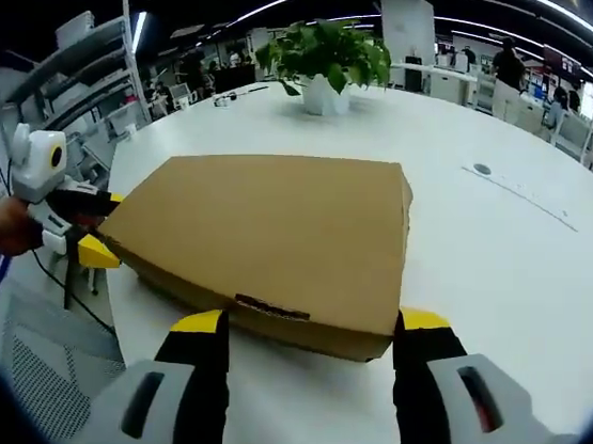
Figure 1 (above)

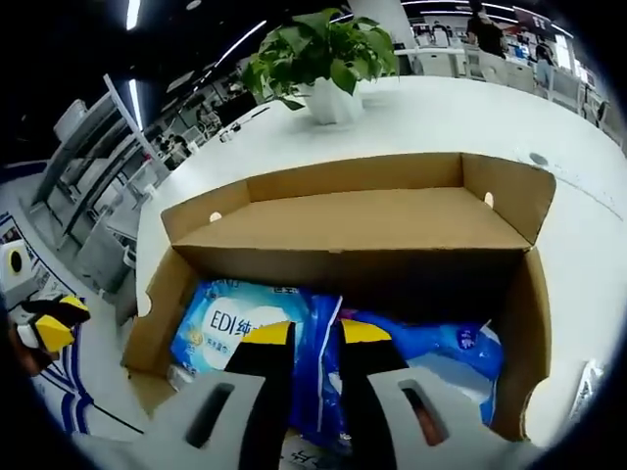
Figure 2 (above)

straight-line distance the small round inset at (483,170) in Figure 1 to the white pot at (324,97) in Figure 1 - 441mm
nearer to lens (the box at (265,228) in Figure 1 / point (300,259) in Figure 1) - point (300,259) in Figure 1
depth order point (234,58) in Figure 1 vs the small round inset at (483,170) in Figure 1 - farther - point (234,58) in Figure 1
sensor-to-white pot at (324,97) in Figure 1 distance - 546mm
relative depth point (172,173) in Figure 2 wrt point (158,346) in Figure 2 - 944mm
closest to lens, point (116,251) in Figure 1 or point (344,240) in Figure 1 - point (344,240) in Figure 1
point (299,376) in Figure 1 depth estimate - 151mm
